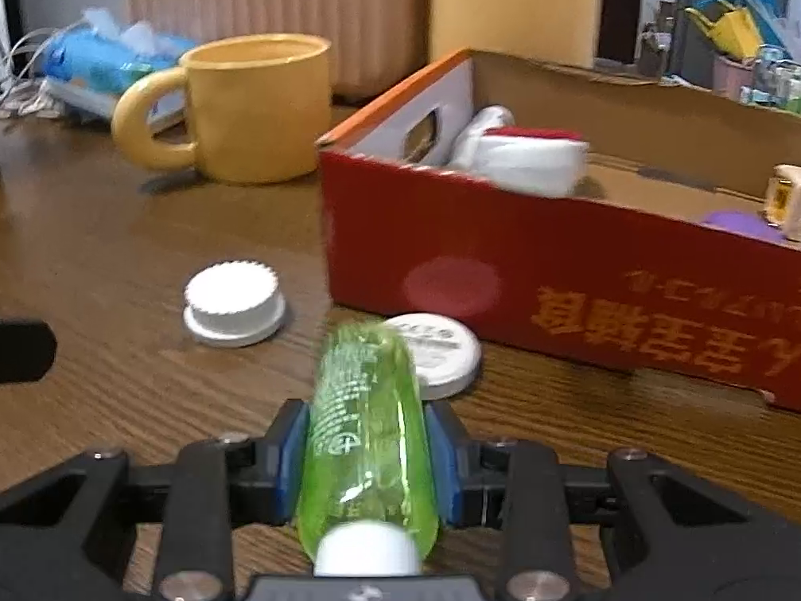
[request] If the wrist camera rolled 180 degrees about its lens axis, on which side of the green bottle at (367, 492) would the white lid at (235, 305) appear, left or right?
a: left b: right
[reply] b
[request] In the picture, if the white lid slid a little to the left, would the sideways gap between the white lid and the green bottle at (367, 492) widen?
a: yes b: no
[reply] a
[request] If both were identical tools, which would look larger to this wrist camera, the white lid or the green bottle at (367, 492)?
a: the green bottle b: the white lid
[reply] a
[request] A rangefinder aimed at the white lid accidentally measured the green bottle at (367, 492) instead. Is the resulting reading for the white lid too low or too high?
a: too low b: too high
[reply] a
